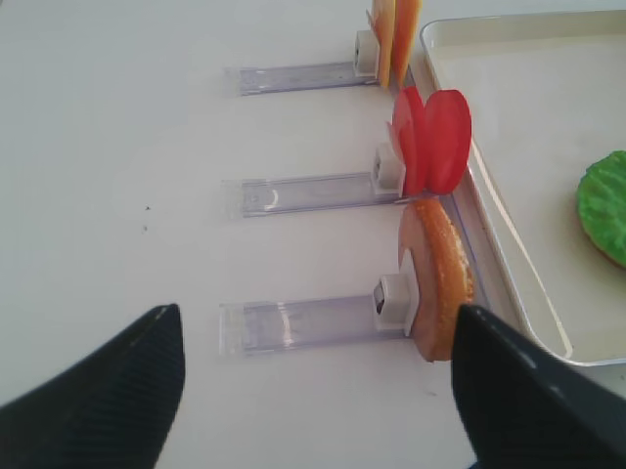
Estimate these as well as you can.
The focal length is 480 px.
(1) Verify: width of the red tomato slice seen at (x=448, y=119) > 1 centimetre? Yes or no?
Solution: yes
